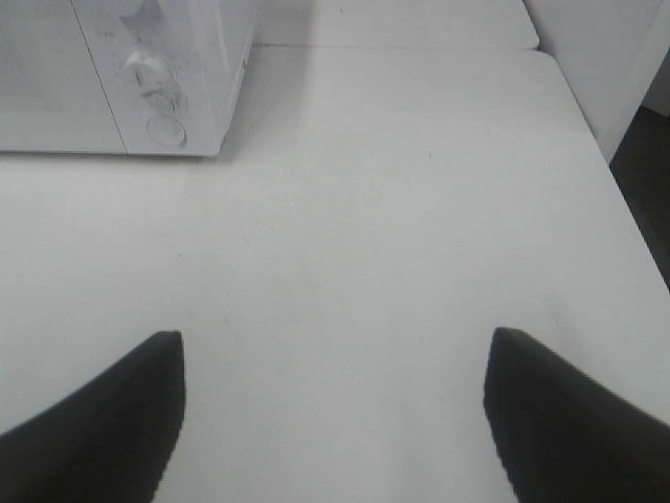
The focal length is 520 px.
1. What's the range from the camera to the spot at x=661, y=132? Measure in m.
1.71
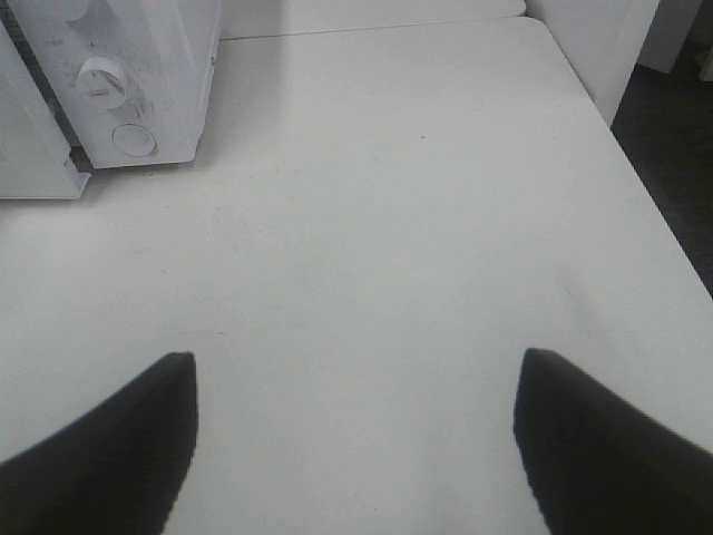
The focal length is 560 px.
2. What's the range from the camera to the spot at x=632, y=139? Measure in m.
1.59
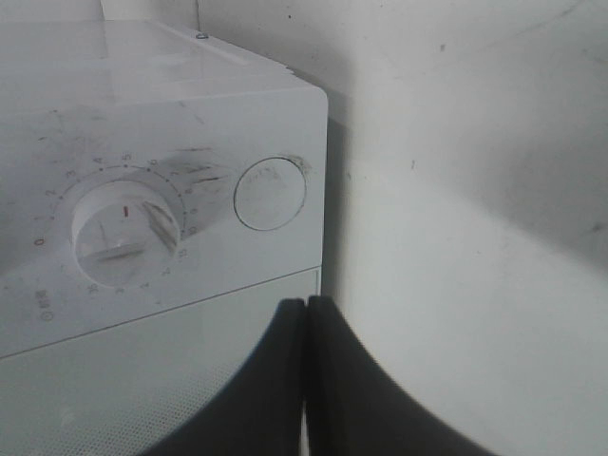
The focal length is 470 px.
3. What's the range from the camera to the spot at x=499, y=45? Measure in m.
0.15
